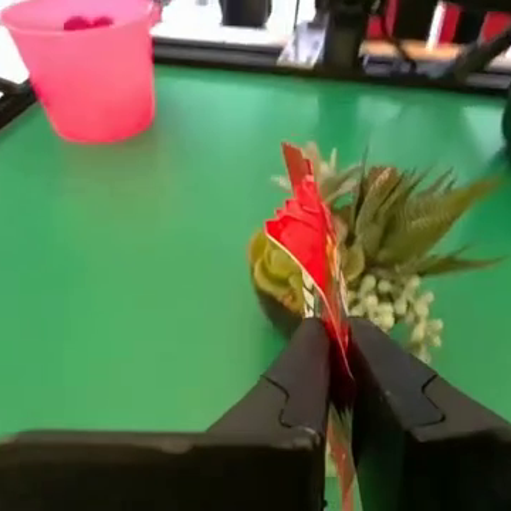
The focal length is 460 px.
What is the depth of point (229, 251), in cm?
36.5
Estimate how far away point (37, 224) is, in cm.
38.8
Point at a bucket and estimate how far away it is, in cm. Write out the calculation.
Position in the image: (90, 66)
Endpoints: (29, 71), (152, 71)
Apparent size = 152 - 29 = 123 px
Physical size ≈ 11.7 cm
Distance from the camera = focal length · physical size / apparent size = 460 · 11.7 / 123 = 43.8 cm
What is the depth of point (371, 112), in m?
0.539
